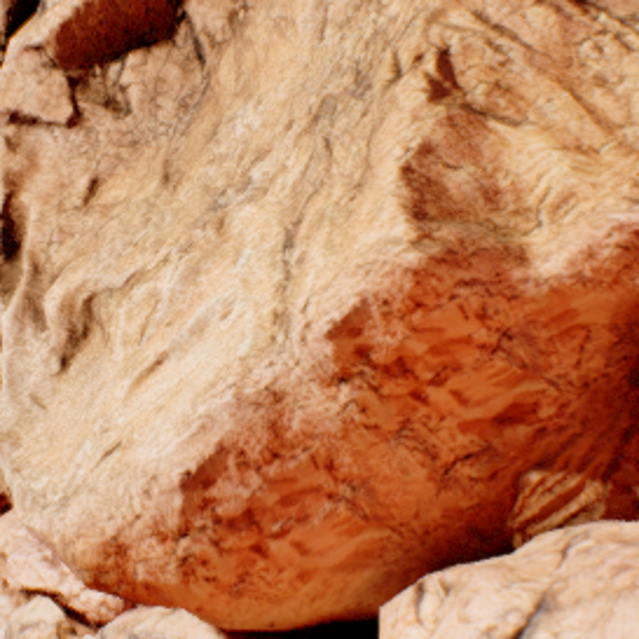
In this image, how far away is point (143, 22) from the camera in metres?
17.7

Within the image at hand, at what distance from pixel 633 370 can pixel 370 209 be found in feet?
16.3

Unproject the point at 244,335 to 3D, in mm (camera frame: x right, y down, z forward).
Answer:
(-1259, 242, 11856)

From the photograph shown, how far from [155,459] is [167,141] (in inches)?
323

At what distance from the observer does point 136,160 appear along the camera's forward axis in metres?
16.1

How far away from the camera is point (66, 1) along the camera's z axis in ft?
55.8

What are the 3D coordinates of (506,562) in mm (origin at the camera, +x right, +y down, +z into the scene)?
(2607, 3605, 12176)

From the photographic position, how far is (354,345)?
36.6 ft

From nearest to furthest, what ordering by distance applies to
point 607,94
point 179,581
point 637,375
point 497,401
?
point 179,581
point 497,401
point 637,375
point 607,94

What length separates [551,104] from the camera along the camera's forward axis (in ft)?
45.2

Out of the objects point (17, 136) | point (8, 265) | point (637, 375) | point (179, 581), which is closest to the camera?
point (179, 581)

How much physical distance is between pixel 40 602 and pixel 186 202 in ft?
64.3

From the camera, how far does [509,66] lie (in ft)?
46.0

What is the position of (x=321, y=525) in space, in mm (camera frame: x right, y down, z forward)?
(-77, 3108, 11740)

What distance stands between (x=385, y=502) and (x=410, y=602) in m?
1.46

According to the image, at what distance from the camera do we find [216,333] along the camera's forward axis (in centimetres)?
1225

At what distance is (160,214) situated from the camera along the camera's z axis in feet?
47.9

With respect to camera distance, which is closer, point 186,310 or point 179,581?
point 179,581

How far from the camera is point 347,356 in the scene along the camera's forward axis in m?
11.2

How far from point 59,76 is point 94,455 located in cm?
1007

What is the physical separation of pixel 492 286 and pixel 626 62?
5728 millimetres

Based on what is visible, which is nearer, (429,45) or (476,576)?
(476,576)
